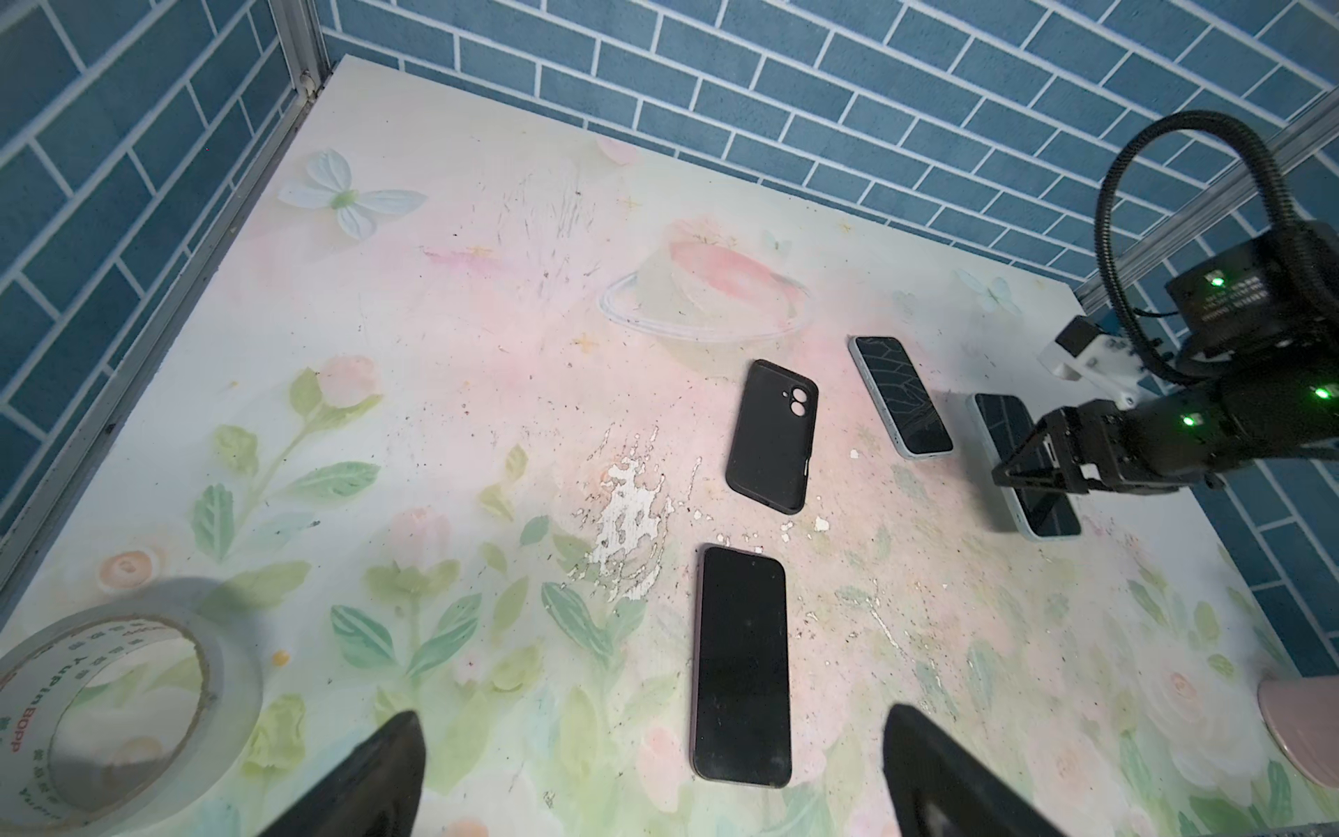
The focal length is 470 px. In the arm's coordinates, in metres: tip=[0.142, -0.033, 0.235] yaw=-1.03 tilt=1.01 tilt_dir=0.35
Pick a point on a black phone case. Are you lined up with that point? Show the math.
Black phone case: pixel (774, 434)
Going straight down, the gripper lands at: (530, 740)
Gap right in the picture ≈ 0.198 m
Gap up in the picture ≈ 0.236 m
Picture right, in the arm's axes = (cos(yaw), sin(yaw)) = (cos(-1.03), sin(-1.03)) = (0.515, -0.857)
Picture up, in the arm's axes = (-sin(yaw), cos(yaw)) = (0.857, 0.515)
Move = gap right × picture right + gap up × picture up = 0.198 × (0.515, -0.857) + 0.236 × (0.857, 0.515) = (0.304, -0.048) m
Goal = tip + move = (0.142, -0.033) + (0.304, -0.048) = (0.446, -0.081) m
Distance to move = √(0.304² + (-0.048)²) = 0.308 m
Lined up (within 0.02 m)? 0.308 ≥ 0.02, so no
